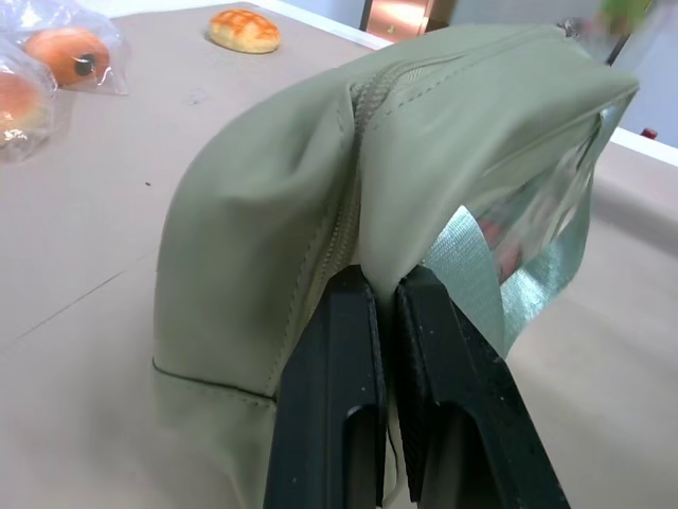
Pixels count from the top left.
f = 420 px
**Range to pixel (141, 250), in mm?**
263

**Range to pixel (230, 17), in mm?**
558

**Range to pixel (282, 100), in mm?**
109

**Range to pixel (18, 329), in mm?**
206

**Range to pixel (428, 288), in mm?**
76

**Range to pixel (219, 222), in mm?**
99

